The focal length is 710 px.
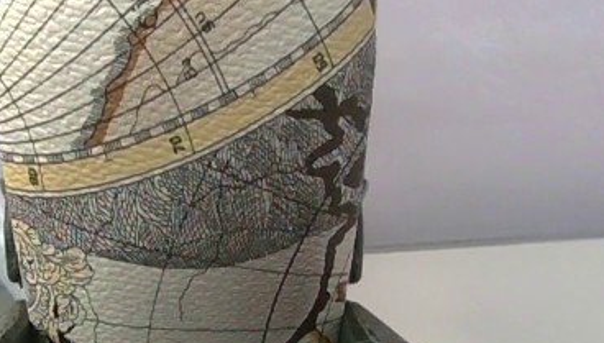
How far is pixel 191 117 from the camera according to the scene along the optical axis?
0.101 meters

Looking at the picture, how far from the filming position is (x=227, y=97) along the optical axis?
0.102 meters

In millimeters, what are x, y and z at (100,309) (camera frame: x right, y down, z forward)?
(-33, 22, 110)

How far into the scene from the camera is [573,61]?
754mm

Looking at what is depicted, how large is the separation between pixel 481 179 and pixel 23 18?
75.8cm

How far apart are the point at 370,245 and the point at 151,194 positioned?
75.9cm

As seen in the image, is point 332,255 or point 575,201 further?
point 575,201

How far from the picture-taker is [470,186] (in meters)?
0.822

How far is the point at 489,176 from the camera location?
817 mm

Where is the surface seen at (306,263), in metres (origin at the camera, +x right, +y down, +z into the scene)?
(0.000, 0.015, 0.116)

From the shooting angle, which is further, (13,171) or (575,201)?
(575,201)

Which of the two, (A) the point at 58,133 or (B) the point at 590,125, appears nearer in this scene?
(A) the point at 58,133

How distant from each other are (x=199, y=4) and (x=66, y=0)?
18mm

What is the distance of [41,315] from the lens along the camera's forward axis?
0.382 ft

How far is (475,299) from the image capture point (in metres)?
0.715

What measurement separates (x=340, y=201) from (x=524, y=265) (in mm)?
688

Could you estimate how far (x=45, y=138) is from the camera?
0.331ft

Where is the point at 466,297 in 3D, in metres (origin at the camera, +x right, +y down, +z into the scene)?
(0.160, 0.126, 0.718)

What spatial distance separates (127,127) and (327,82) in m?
0.030

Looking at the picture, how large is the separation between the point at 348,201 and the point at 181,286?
0.031 m

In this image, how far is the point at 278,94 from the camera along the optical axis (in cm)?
10.4
